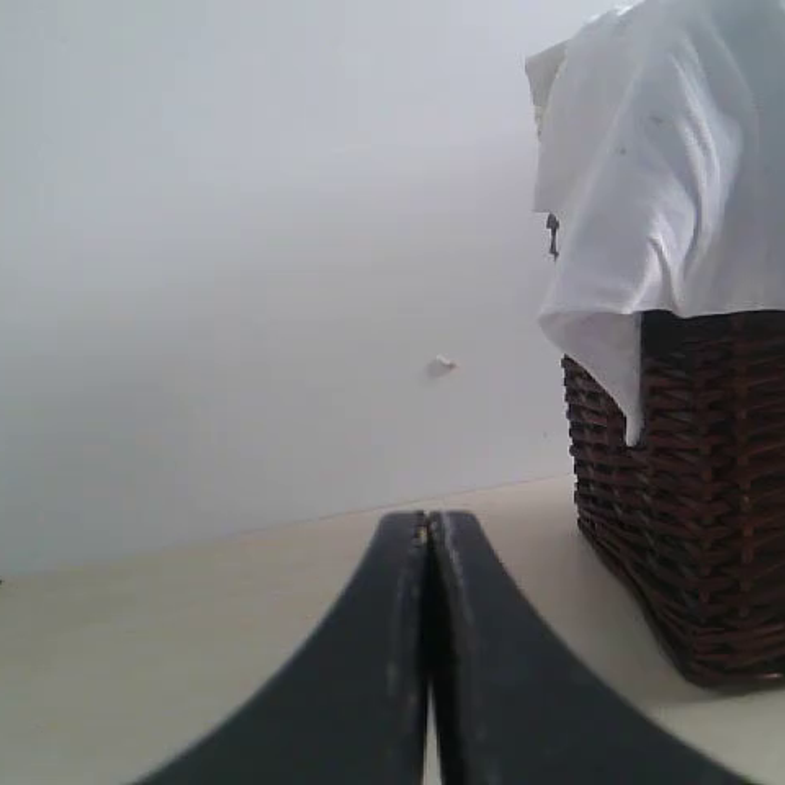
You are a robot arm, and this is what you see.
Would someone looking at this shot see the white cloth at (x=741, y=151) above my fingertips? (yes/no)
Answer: yes
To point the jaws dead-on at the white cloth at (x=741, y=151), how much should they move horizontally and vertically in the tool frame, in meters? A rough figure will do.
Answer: 0.14 m right and 0.03 m up
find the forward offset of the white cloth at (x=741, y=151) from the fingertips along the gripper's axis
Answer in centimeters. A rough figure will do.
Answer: 26 cm
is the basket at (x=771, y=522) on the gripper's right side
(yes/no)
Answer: yes
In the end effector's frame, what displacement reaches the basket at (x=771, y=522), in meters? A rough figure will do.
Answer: 0.18 m right, 0.16 m down and 0.27 m forward
